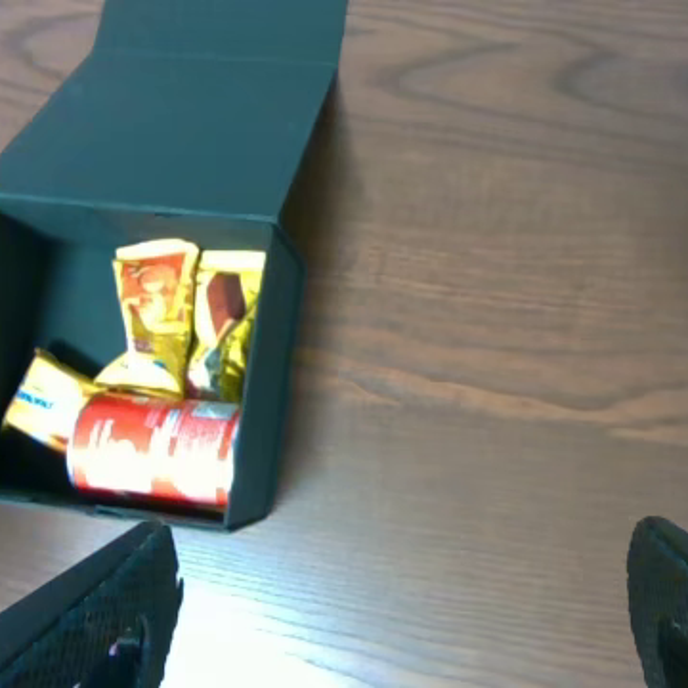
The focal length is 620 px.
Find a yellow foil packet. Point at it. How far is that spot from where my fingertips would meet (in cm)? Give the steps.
Where the fingertips would meet: pixel (392, 568), depth ≈ 9.5 cm
Yellow foil packet: pixel (52, 394), depth ≈ 41.7 cm
Ahead = object depth - fingertip depth = 41.7 - 9.5 = 32.2 cm
Right of the fingertips ≈ -23.0 cm
Down from the fingertips ≈ 0.2 cm
Distance = √(ahead² + right² + down²) = √(32.2² + (-23.0)² + 0.2²) = 39.6 cm
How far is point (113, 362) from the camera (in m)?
0.440
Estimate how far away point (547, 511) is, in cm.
40.6
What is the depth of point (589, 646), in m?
0.389
